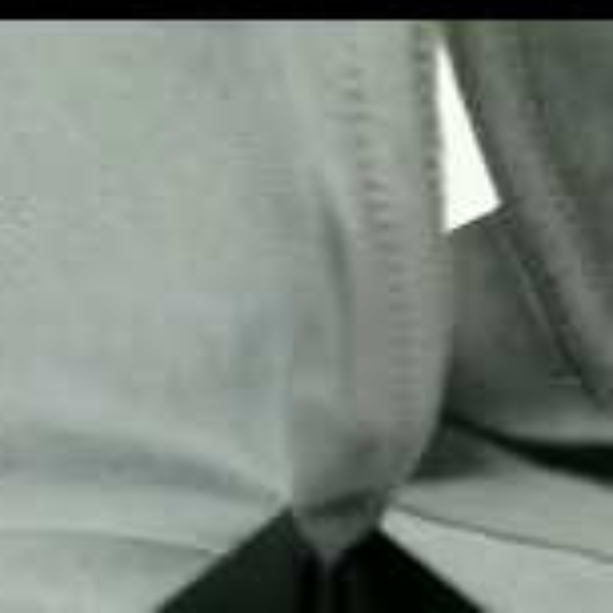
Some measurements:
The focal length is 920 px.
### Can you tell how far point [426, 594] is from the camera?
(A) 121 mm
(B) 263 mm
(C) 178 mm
A

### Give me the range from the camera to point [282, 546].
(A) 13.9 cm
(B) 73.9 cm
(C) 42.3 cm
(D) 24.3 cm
A

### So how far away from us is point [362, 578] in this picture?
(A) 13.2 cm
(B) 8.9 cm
A

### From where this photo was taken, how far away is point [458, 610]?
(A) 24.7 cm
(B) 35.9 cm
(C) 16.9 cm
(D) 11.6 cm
D

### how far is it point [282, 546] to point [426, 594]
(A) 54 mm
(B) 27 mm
B

